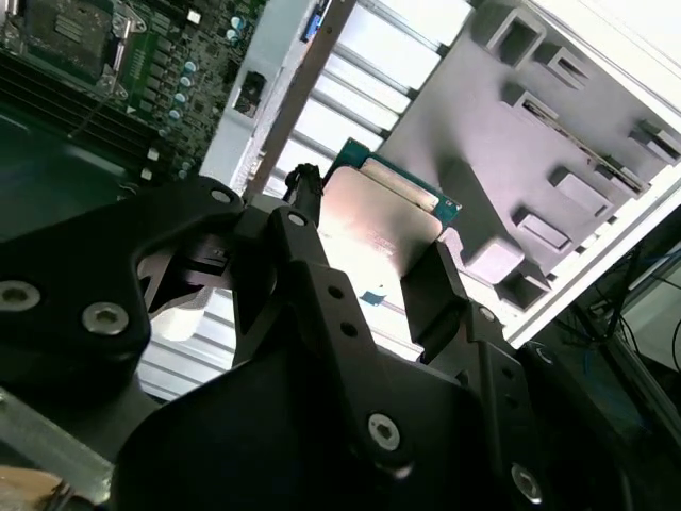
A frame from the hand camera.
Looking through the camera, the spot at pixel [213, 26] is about 30.9cm away.
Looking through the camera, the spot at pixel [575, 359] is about 158.7cm away.
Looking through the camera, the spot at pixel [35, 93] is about 33.9cm away.
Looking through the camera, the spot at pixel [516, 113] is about 34.6cm away.
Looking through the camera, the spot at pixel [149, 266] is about 8.4cm away.
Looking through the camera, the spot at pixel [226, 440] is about 6.0cm away.
